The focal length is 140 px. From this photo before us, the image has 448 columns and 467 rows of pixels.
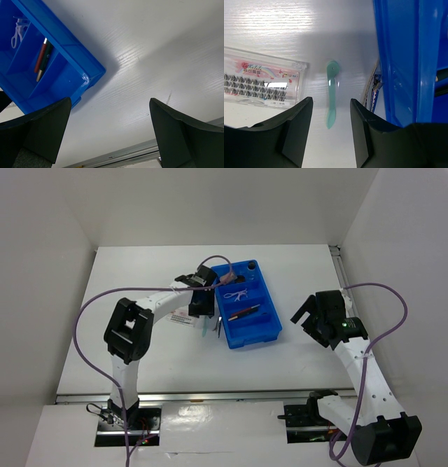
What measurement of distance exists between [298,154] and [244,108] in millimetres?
128

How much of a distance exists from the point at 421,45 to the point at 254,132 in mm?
91

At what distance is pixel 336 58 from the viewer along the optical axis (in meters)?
0.160

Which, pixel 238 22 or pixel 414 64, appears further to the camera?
pixel 238 22

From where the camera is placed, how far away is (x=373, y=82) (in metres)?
0.177

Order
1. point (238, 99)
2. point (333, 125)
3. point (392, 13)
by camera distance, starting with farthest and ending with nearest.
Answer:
point (333, 125) → point (238, 99) → point (392, 13)

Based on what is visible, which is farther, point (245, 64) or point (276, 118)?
point (245, 64)

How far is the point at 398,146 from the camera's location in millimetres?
41

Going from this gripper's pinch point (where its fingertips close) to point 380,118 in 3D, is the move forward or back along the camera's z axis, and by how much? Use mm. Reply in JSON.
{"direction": "back", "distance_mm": 60}

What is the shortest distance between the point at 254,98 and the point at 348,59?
13.0 cm

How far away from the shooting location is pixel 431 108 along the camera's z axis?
0.300 ft

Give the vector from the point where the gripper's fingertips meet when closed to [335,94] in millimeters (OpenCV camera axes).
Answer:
(5, -5, 33)

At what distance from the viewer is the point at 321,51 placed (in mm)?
155

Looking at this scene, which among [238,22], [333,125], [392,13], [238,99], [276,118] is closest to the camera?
[276,118]

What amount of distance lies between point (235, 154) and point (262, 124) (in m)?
0.034

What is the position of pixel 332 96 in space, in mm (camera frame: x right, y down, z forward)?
(-4, 15, 183)

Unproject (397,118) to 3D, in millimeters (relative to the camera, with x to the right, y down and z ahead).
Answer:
(74, 40, 166)

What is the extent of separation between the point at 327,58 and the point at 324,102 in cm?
6.1

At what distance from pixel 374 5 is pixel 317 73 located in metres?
0.094

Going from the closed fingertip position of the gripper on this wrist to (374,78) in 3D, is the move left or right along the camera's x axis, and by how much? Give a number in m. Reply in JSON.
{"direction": "right", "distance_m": 0.055}

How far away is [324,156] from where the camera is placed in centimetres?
24.0

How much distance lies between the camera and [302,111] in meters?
0.109

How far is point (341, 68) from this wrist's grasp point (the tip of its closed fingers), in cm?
4.2

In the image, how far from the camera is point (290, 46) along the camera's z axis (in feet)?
0.491

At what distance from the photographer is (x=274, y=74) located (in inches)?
6.40

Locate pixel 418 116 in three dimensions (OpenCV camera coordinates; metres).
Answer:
(0.059, 0.022, 0.097)

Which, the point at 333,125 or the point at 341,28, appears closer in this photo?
the point at 341,28
